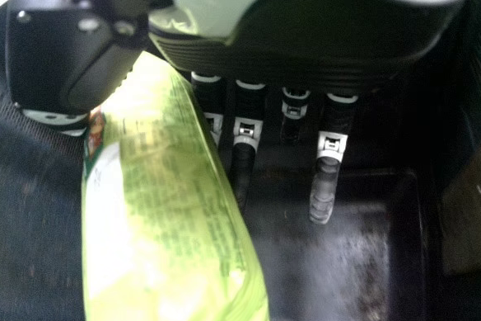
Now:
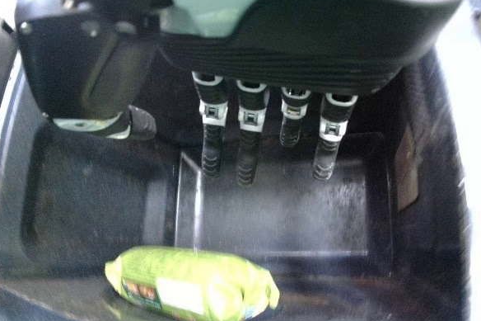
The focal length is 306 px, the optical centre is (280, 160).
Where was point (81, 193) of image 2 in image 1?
[18, 215]
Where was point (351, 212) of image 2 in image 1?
[370, 273]
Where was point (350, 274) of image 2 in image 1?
out of view
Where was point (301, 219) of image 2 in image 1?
[304, 279]
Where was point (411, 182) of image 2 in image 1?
out of view
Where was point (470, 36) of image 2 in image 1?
out of view
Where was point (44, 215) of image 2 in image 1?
out of view
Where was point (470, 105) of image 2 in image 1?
out of view
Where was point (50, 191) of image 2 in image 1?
out of view
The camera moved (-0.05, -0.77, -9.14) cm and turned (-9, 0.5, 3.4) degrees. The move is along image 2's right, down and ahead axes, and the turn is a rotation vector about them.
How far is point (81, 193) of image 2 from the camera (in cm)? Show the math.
Same point in image 1: (18, 215)
Lens distortion: too large to triangulate
Depth ≈ 28.5 cm
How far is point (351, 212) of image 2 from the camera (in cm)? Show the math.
Same point in image 1: (370, 273)
Lens distortion: too large to triangulate
Depth ≈ 38.9 cm
